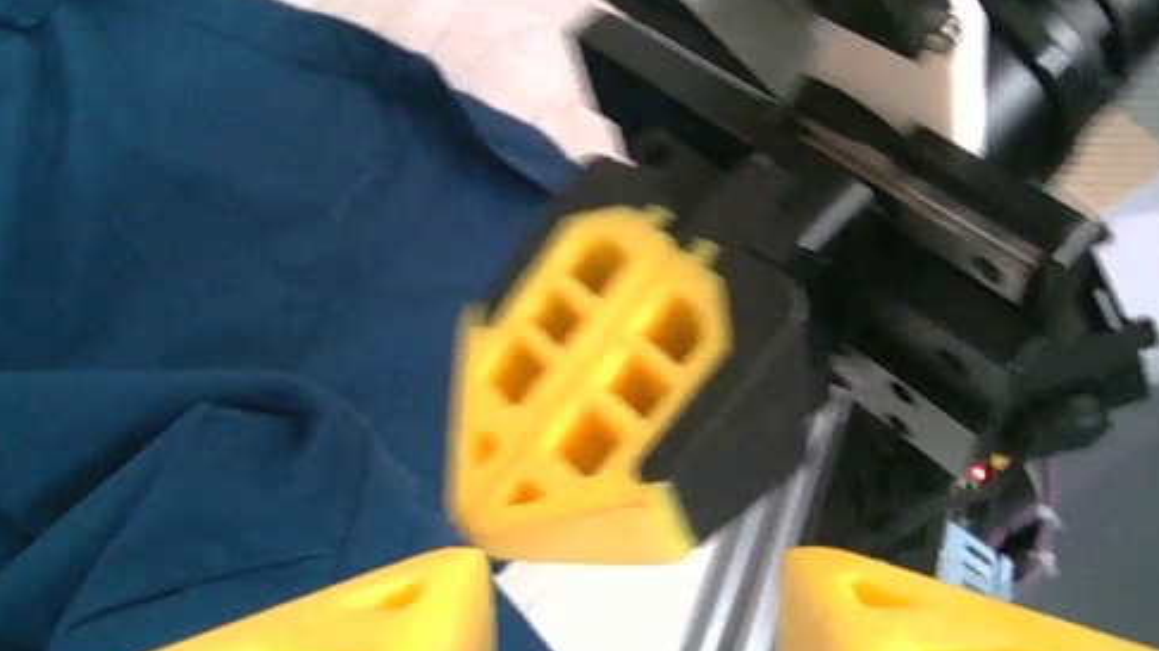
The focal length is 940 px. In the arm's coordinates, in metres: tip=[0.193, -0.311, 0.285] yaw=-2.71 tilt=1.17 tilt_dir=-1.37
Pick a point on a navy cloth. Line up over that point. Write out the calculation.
Navy cloth: at (194, 222)
Going straight down, the gripper lands: below the image
Offset right in the image ≈ -0.063 m
Offset up in the image ≈ 0.200 m
Image right, in the arm's axes = (cos(yaw), sin(yaw)) = (cos(-2.71), sin(-2.71)) = (-0.908, -0.418)
Image up, in the arm's axes = (-sin(yaw), cos(yaw)) = (0.418, -0.908)
Move = offset right * image right + offset up * image up = -0.063 * (-0.908, -0.418) + 0.200 * (0.418, -0.908) = (0.141, -0.155) m
Target = tip + move = (0.193, -0.311) + (0.141, -0.155) = (0.334, -0.466) m
Distance to move = sqrt(0.141^2 + (-0.155)^2) = 0.210 m
Lined up before moving (within 0.02 m)? 0.210 >= 0.02, so no
